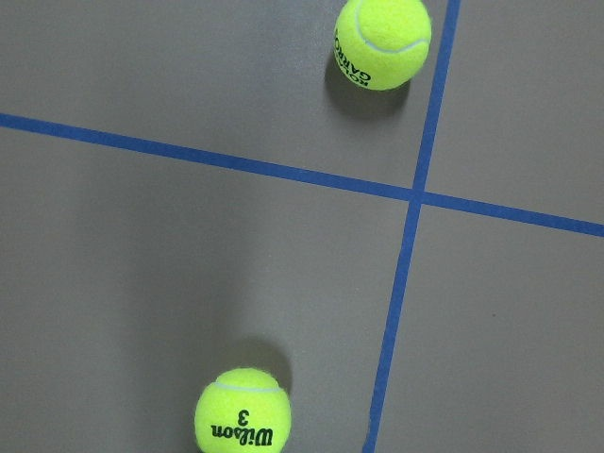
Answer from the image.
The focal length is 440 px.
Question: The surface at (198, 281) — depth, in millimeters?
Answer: 346 millimeters

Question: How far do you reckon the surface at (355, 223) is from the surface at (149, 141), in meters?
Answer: 0.174 meters

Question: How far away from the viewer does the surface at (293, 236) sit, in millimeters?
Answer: 348 millimeters

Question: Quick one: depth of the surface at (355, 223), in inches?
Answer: 13.7 inches

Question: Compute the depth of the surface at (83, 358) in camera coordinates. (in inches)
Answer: 13.5 inches

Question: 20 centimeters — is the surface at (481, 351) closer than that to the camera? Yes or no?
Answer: no

